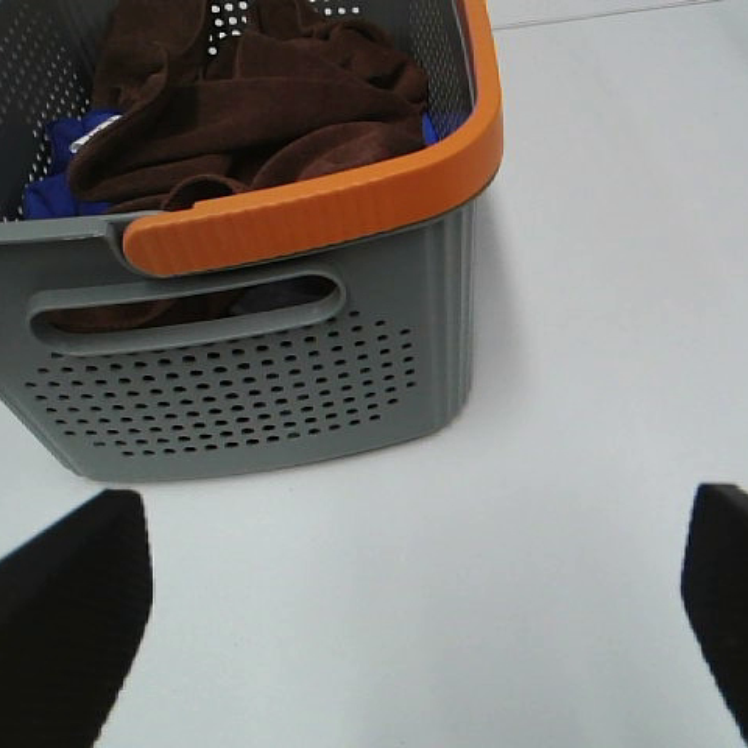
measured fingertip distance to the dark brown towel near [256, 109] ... 355 mm.
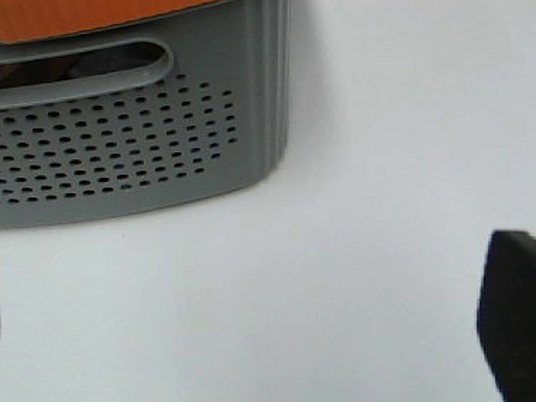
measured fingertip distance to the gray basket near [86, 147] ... 244 mm.
